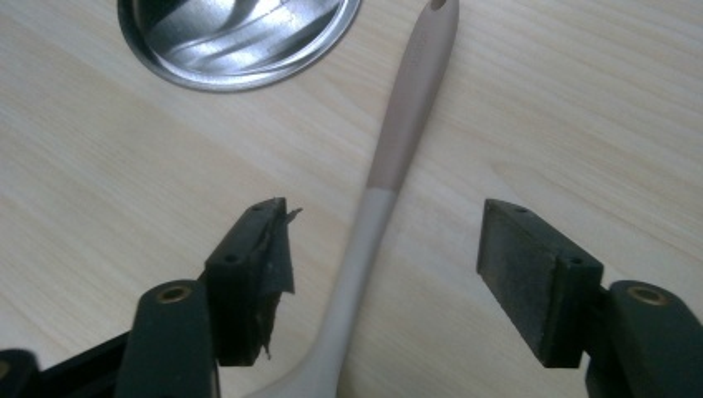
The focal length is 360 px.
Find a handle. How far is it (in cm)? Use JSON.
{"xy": [425, 57], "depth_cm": 19.3}
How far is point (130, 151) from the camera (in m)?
0.20
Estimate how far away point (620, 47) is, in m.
0.20
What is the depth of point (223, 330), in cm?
6.9
